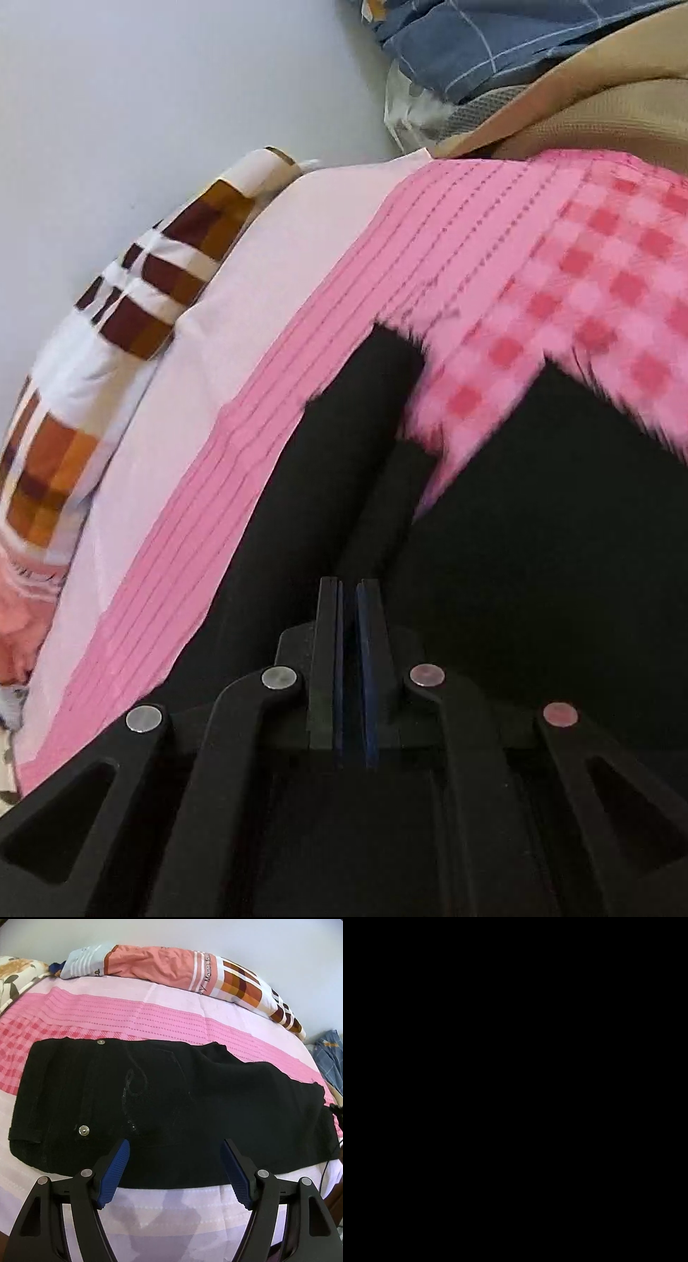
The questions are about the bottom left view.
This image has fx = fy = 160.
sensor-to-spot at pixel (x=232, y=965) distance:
16.1 inches
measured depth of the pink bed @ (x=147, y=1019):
12.0 inches
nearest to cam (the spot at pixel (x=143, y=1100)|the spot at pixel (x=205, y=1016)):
The spot at pixel (x=143, y=1100)
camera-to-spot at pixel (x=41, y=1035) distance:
8.6 inches
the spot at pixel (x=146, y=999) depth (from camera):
13.9 inches
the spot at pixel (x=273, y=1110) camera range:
10.1 inches
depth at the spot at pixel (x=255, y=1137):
8.4 inches
